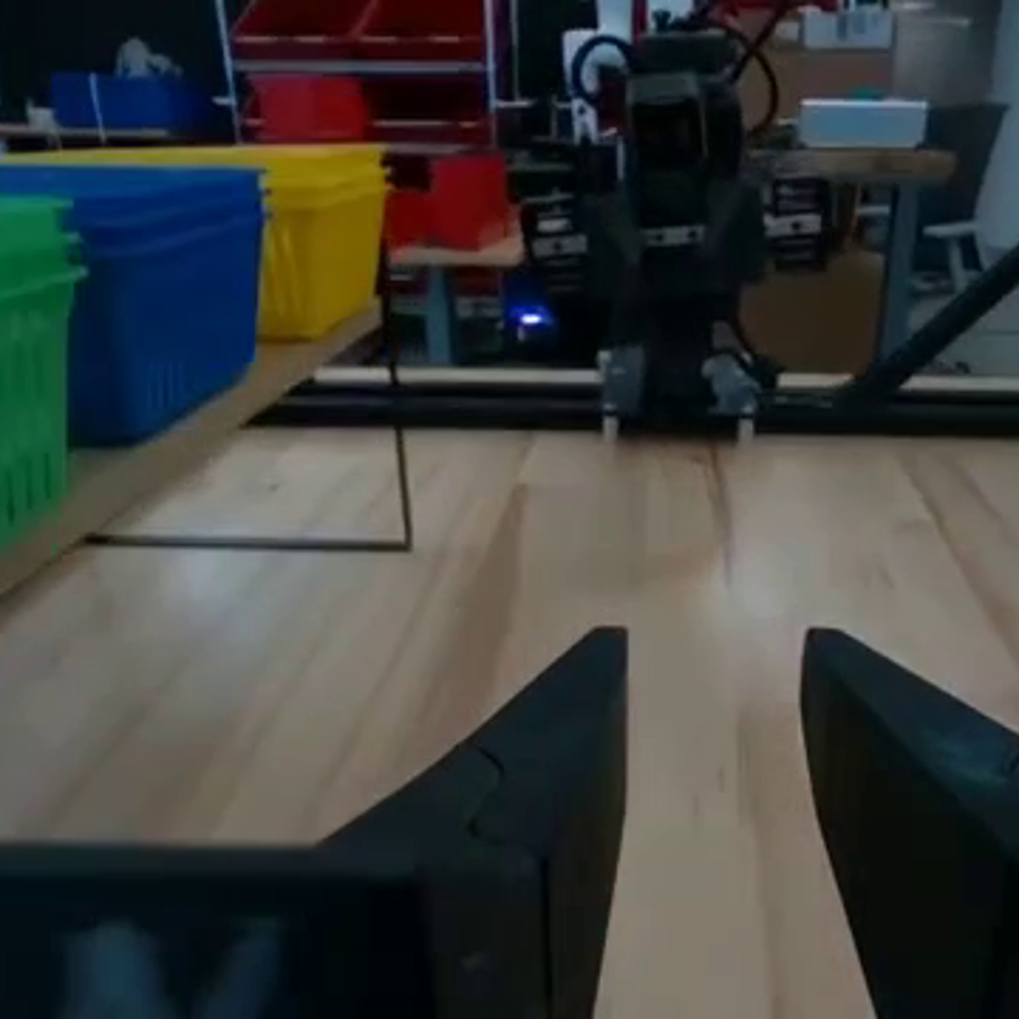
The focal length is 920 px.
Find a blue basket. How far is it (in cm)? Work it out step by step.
Pixel: (103, 100)
Edge pixels: (51, 100), (210, 105)
Size in the image = sqrt((210 - 51)^2 + (105 - 100)^2) = 159 px
True size ≈ 70.0 cm
Depth = focal length * true size / size in the image = 920 * 70.0 / 159 = 405.0 cm
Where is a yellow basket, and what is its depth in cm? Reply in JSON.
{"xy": [321, 179], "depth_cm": 39.7}
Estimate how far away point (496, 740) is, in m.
0.075
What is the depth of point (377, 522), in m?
0.581
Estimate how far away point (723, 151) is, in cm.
55.0
